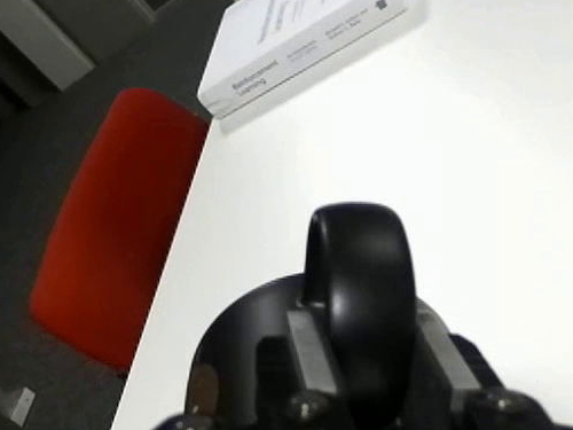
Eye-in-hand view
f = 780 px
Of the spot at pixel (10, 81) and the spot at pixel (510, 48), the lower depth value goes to the spot at pixel (510, 48).
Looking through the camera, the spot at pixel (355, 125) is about sixty-eight centimetres away.
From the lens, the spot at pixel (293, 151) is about seventy-two centimetres away.
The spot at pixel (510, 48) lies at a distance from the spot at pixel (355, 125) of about thirteen centimetres.
